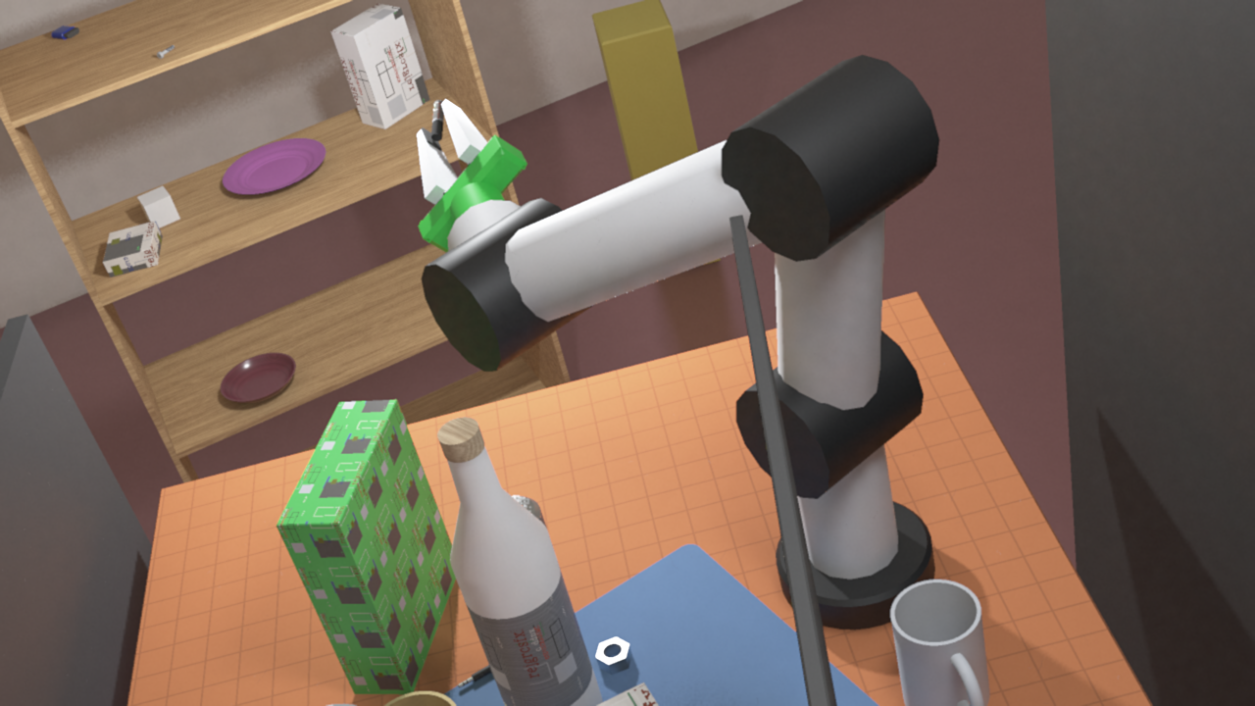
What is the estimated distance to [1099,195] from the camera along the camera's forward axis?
1.46 m

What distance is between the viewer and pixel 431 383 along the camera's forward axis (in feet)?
9.65

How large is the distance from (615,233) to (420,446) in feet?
1.78

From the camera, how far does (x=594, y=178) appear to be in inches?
135.55

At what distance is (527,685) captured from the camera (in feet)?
3.90

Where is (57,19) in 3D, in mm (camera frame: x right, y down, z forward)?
(-1180, -691, 3207)

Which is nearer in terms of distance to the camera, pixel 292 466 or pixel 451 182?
pixel 451 182

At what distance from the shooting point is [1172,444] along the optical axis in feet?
4.72

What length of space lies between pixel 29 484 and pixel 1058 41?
103.5 centimetres

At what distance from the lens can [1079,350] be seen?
1.66 meters

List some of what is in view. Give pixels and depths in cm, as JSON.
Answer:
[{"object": "nut", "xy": [617, 661], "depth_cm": 127.6}, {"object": "battery", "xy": [437, 122], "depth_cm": 145.7}]

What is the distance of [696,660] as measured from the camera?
1276mm

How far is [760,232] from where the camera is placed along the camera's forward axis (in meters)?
1.05

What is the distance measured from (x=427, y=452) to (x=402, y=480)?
26.4 centimetres

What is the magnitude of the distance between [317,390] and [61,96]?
61.0 centimetres

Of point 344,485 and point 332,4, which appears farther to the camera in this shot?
point 332,4

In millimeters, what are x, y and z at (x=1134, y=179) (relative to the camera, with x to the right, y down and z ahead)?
(444, -152, 1357)

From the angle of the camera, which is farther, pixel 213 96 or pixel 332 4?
pixel 213 96
